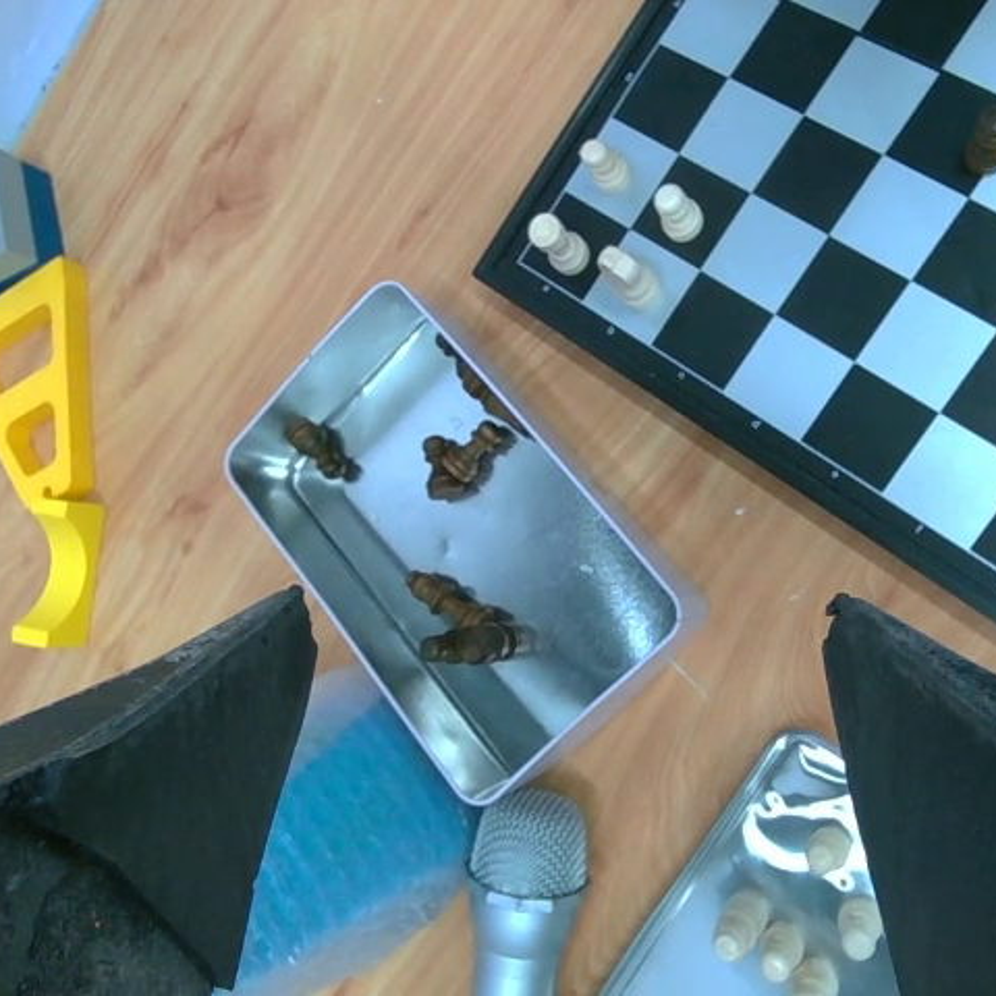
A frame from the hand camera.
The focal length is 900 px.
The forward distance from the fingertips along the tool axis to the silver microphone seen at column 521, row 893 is 1.7 cm.
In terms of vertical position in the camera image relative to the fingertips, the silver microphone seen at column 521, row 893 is further down.
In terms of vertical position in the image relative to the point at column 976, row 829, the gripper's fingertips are further up.
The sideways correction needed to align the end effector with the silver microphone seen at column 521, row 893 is 1.9 cm to the left.
